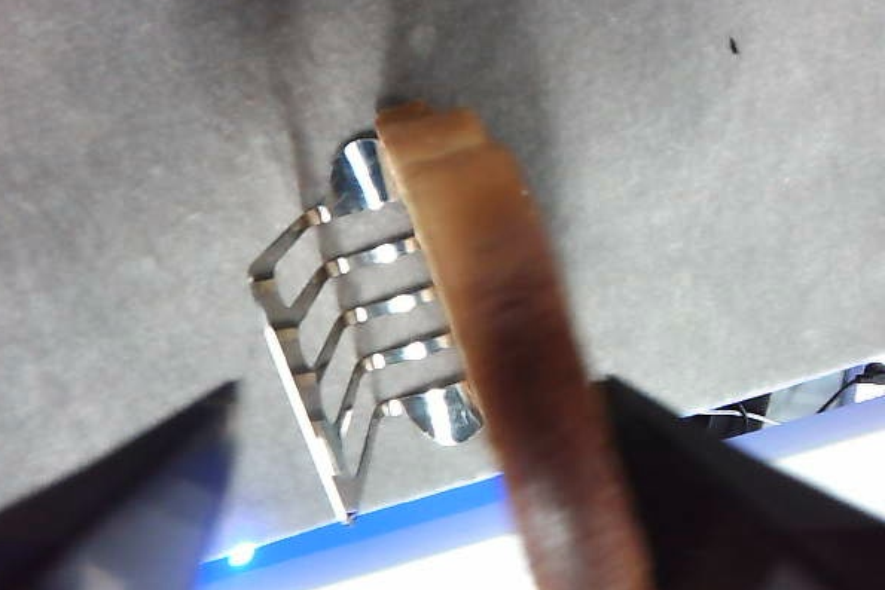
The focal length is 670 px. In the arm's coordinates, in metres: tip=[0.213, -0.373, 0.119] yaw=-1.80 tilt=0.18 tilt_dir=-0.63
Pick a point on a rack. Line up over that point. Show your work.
Rack: pixel (409, 351)
Where the gripper would land: (398, 281)
Error right in the picture ≈ 0.003 m
Error up in the picture ≈ -0.026 m
Picture right, in the arm's axes = (cos(yaw), sin(yaw)) = (cos(-1.80), sin(-1.80)) = (-0.227, -0.974)
Picture up, in the arm's axes = (-sin(yaw), cos(yaw)) = (0.974, -0.227)
Move = error right * picture right + error up * picture up = 0.003 * (-0.227, -0.974) + (-0.026) * (0.974, -0.227) = (-0.026, 0.003) m
Goal = tip + move = (0.213, -0.373) + (-0.026, 0.003) = (0.187, -0.370) m
Distance to move = sqrt((-0.026)^2 + 0.003^2) = 0.026 m
Lined up before moving (within 0.02 m)? 0.026 >= 0.02, so no
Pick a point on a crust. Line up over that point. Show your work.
Crust: pixel (484, 277)
Where the gripper would land: (398, 281)
Error right in the picture ≈ 0.007 m
Error up in the picture ≈ 0.030 m
Picture right, in the arm's axes = (cos(yaw), sin(yaw)) = (cos(-1.80), sin(-1.80)) = (-0.227, -0.974)
Picture up, in the arm's axes = (-sin(yaw), cos(yaw)) = (0.974, -0.227)
Move = error right * picture right + error up * picture up = 0.007 * (-0.227, -0.974) + 0.030 * (0.974, -0.227) = (0.028, -0.014) m
Goal = tip + move = (0.213, -0.373) + (0.028, -0.014) = (0.241, -0.387) m
Distance to move = sqrt(0.028^2 + (-0.014)^2) = 0.031 m
Lined up before moving (within 0.02 m)? 0.031 >= 0.02, so no
